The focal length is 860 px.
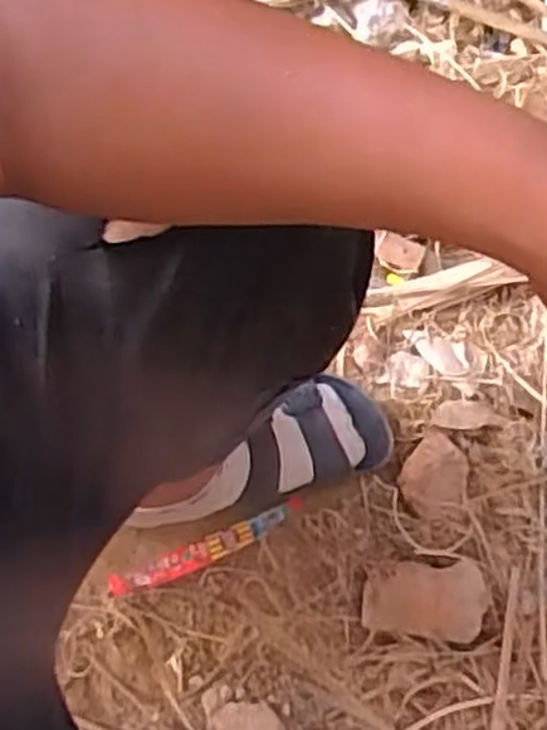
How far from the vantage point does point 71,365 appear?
0.428 metres

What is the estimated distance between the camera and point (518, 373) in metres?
0.820

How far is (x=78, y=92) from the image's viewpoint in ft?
0.979

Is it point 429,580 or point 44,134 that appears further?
point 429,580

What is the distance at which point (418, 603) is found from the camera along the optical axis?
2.400 ft

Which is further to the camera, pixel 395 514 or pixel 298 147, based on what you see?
pixel 395 514

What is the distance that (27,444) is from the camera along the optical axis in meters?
0.434

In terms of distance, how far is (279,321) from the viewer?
44.4 centimetres

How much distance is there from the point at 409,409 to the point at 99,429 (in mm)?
432

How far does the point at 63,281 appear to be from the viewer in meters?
0.417

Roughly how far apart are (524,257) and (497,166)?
0.037 metres

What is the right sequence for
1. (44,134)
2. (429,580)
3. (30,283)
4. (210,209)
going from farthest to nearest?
(429,580)
(30,283)
(210,209)
(44,134)

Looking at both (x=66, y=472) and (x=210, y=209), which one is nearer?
(x=210, y=209)

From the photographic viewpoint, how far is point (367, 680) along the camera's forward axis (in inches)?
29.18

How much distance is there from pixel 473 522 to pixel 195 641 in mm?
264

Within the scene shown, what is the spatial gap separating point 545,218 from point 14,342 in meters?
0.258

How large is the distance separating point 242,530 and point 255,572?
3.8 cm

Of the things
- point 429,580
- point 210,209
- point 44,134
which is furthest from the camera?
point 429,580

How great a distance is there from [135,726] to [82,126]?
59.1 cm

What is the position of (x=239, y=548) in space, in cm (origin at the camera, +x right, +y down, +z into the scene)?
(-3.0, 16.4, 78.9)

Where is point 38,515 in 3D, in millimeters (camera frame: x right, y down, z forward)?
(-119, 76, 445)

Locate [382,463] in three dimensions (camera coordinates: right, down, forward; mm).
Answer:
(99, 89, 787)

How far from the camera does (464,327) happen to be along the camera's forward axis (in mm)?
831
